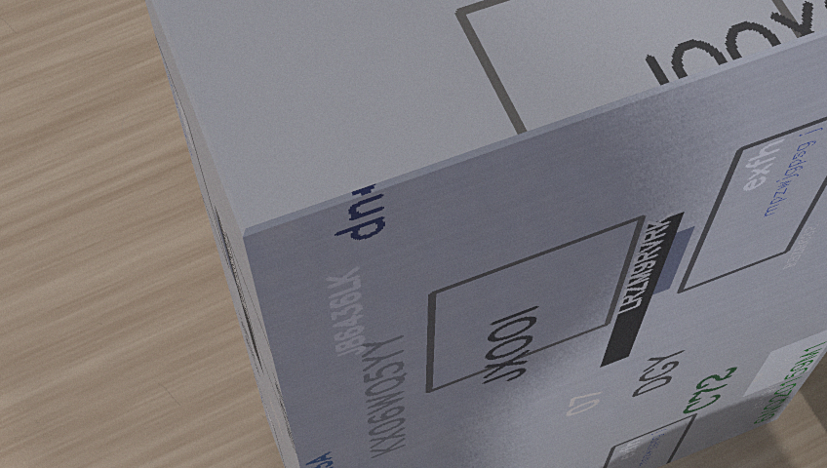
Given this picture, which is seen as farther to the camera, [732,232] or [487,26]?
[732,232]

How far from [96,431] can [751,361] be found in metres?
0.21

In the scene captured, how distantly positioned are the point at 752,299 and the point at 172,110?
25.5cm

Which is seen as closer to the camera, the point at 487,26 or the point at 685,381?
the point at 487,26

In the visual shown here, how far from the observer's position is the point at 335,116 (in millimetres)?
195

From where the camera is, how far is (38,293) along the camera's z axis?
1.463ft

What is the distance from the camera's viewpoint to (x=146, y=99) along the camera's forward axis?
0.48m

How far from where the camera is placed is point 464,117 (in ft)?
0.64

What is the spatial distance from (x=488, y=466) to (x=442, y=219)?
14.7 cm

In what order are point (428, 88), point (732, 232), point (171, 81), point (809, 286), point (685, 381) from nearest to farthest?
point (428, 88) → point (171, 81) → point (732, 232) → point (809, 286) → point (685, 381)

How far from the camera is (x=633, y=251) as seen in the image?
24.9 cm

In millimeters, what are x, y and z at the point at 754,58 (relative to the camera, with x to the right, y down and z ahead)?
(54, -28, 201)

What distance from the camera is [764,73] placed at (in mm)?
206

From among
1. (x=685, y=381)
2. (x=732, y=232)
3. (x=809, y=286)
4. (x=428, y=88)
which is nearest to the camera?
(x=428, y=88)

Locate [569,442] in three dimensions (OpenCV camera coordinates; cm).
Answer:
(4.2, 5.7, 34.8)

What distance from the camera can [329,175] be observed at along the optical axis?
0.19m

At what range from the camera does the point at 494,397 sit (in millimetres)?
292

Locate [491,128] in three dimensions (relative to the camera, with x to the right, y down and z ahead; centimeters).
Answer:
(1.2, -1.6, 19.4)

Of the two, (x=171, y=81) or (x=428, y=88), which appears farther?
(x=171, y=81)

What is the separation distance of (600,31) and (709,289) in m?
0.10

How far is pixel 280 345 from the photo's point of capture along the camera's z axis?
223 millimetres

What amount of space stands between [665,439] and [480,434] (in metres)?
0.10

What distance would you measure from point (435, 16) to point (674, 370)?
0.16 m
